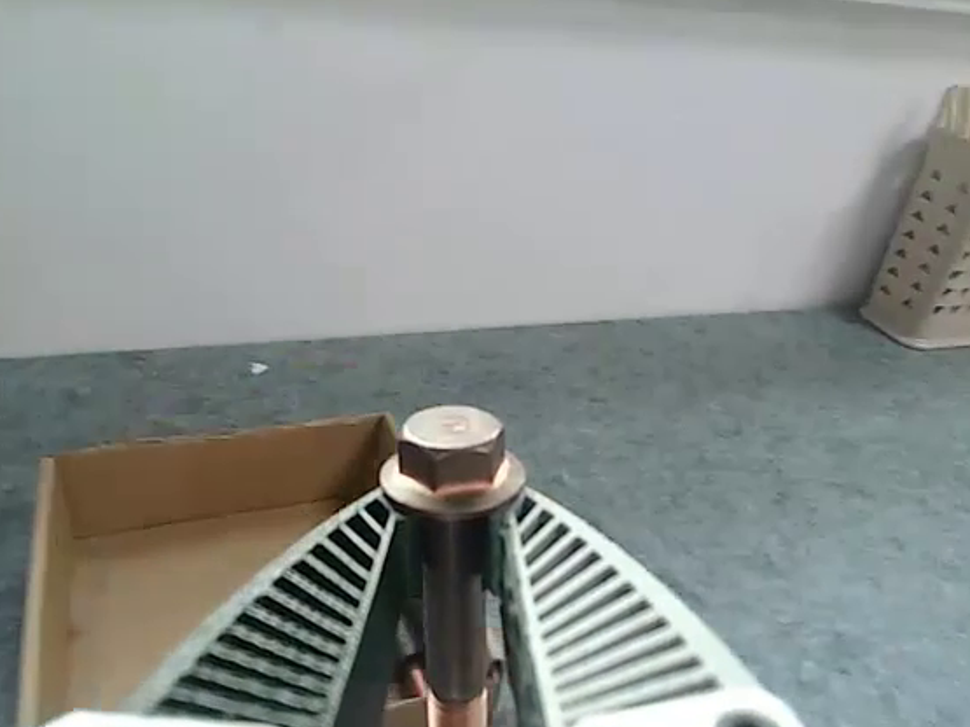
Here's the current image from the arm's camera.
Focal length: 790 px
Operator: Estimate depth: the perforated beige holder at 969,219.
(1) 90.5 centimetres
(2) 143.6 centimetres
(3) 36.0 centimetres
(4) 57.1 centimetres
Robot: (4) 57.1 centimetres
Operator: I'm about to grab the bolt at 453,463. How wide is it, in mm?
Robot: 15 millimetres.
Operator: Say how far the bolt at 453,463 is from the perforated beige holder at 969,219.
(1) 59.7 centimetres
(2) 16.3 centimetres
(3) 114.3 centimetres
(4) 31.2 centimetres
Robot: (1) 59.7 centimetres
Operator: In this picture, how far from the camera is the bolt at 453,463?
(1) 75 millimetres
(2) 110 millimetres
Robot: (2) 110 millimetres
